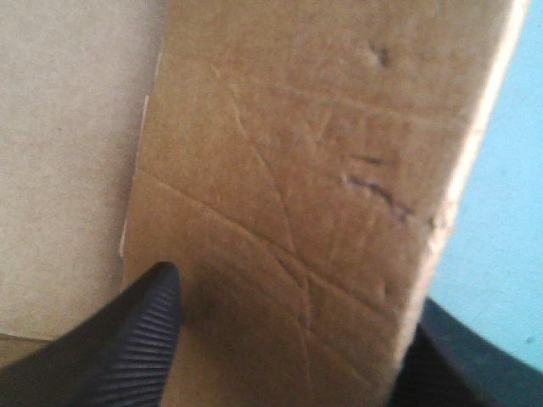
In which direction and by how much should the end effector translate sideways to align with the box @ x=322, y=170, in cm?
My estimate is 1.1 centimeters right.
